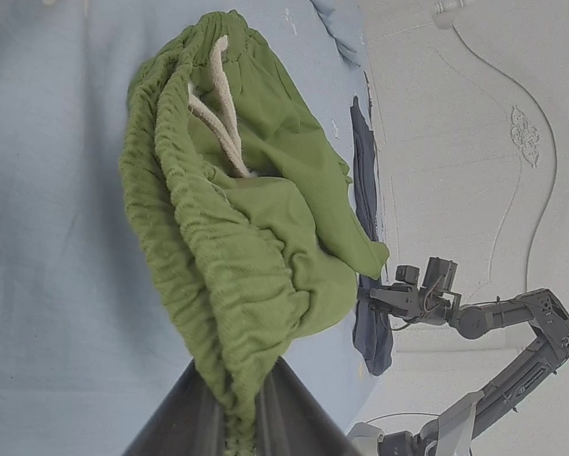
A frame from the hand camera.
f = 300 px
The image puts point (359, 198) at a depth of 695 millimeters.
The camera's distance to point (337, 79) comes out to 678 millimeters.
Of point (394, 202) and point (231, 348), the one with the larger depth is point (394, 202).
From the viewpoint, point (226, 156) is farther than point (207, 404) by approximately 107 millimeters.
